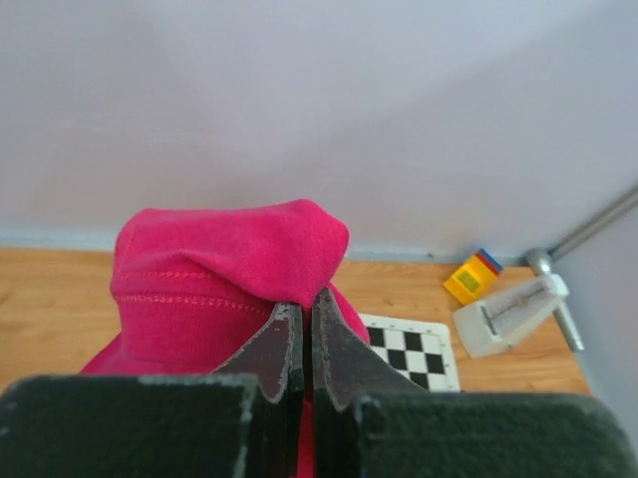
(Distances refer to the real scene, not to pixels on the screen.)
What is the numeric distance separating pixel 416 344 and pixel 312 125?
1.411 ft

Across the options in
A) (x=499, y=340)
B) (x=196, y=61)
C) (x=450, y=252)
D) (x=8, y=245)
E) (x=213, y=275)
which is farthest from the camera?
(x=450, y=252)

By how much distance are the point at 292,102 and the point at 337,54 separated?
8.0cm

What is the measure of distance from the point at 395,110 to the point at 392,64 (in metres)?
0.072

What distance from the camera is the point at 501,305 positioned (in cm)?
74.6

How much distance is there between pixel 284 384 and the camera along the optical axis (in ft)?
0.225

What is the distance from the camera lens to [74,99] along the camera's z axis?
47.5 centimetres

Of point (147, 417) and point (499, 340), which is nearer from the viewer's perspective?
point (147, 417)

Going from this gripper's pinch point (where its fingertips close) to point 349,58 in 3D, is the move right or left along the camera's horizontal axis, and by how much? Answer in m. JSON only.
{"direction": "right", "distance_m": 0.038}

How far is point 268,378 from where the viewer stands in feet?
0.238

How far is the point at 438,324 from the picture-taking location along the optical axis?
31.78 inches

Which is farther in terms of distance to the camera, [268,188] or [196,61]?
[268,188]

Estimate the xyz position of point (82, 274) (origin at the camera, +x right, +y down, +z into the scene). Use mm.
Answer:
(-358, 53, 642)

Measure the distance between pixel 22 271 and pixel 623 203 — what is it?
1061 mm

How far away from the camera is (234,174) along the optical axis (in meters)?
0.619

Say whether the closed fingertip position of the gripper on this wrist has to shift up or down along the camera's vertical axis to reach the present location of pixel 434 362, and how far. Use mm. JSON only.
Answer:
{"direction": "down", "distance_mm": 199}

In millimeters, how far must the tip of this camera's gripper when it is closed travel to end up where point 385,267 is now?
711

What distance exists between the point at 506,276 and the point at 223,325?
93.2cm

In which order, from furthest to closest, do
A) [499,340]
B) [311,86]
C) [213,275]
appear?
[499,340] > [311,86] > [213,275]

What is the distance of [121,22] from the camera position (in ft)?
1.365

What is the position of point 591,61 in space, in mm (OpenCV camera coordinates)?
(353, -231, 559)

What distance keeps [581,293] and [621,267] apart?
103mm

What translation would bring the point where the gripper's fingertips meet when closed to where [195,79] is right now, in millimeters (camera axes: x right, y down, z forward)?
(-135, -198, 332)

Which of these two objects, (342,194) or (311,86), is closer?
(311,86)

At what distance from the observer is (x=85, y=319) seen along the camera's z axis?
0.608 m

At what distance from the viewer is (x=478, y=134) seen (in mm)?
639

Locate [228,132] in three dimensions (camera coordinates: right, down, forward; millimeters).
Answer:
(-116, -137, 554)
